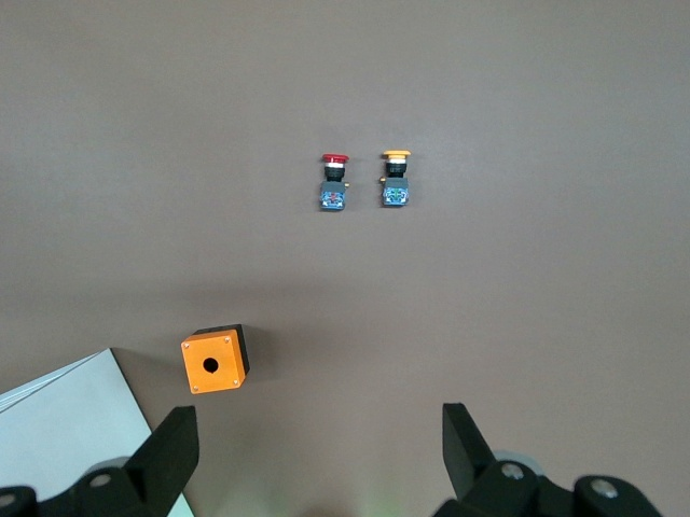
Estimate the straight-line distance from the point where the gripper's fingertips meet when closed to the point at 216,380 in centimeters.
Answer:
47.3

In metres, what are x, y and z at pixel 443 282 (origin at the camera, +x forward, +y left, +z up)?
(0.635, -0.146, -0.034)

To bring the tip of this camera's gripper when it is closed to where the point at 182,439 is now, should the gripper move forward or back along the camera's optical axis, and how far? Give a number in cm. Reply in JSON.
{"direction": "back", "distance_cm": 2.7}

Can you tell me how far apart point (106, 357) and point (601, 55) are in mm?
850

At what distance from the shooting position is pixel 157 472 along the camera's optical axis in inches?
4.69

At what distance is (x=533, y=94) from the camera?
1.962ft

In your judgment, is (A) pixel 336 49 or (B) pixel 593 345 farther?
(B) pixel 593 345

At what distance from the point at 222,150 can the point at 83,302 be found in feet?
1.05

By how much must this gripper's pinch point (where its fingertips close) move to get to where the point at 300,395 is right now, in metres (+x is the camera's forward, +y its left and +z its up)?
(0.495, 0.064, -0.155)

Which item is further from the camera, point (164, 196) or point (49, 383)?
point (164, 196)

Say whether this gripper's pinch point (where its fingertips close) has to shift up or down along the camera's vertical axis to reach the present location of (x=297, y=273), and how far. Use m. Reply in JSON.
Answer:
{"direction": "up", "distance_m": 0.040}

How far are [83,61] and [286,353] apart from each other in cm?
52.0

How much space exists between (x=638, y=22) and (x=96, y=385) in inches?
36.19

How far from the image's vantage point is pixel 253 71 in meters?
0.59

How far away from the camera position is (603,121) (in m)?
0.60

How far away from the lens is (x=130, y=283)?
25.01 inches

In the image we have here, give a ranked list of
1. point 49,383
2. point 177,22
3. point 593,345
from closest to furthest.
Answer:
1. point 49,383
2. point 177,22
3. point 593,345

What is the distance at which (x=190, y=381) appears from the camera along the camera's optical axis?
59.0 cm

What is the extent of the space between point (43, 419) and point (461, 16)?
0.74 metres

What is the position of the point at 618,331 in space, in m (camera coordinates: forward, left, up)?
(0.644, -0.422, -0.111)

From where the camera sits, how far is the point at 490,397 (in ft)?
2.16

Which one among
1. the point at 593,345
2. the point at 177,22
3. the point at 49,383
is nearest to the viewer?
the point at 49,383

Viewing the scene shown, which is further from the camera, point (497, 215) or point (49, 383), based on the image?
point (497, 215)

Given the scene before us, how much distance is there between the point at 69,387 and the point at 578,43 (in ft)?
2.74

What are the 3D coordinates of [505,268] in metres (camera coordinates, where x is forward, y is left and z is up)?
(0.632, -0.239, -0.013)

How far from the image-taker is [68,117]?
23.78 inches

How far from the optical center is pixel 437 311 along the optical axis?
641mm
